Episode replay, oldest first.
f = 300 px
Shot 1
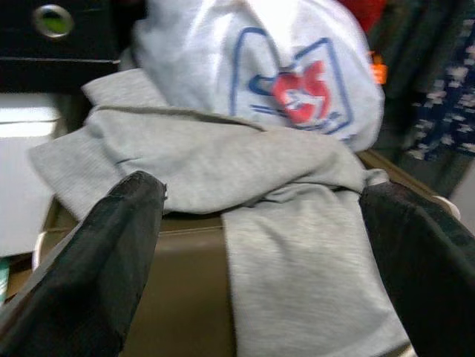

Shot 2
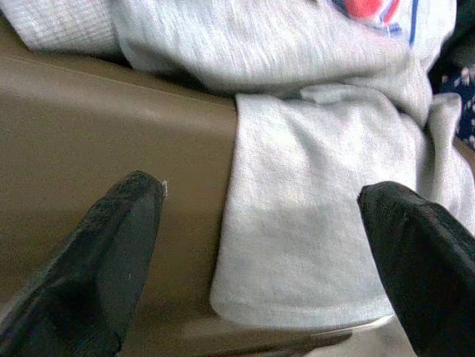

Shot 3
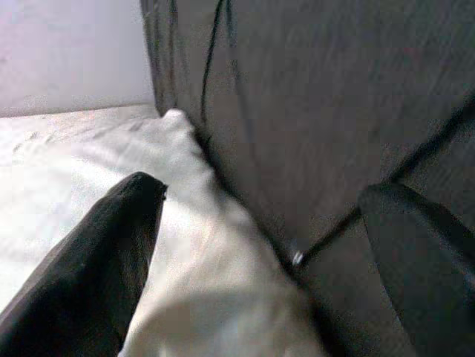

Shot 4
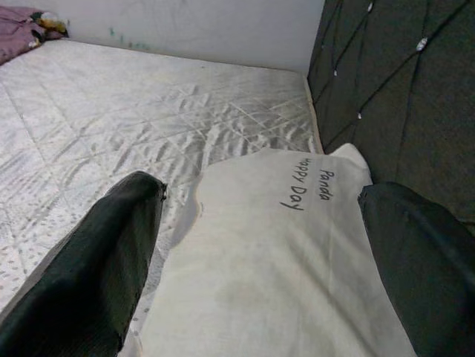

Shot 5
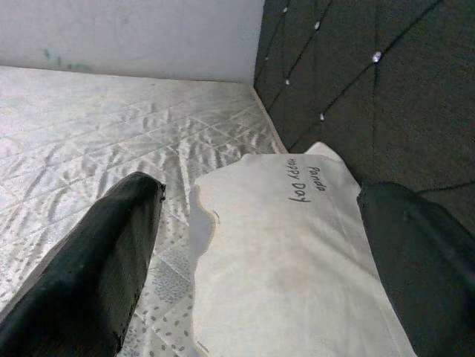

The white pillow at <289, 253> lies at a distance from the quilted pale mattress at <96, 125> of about 749 mm.
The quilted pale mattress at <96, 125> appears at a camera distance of 902 mm.
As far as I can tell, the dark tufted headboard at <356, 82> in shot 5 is 574 mm from the camera.
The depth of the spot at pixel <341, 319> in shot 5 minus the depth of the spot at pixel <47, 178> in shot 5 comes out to -373 mm.
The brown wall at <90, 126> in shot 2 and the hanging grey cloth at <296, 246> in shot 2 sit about 110 mm from each other.
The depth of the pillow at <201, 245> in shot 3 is 157 mm.
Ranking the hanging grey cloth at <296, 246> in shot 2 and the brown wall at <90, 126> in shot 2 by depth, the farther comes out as the hanging grey cloth.
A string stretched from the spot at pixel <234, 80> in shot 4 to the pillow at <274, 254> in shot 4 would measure 887 mm.
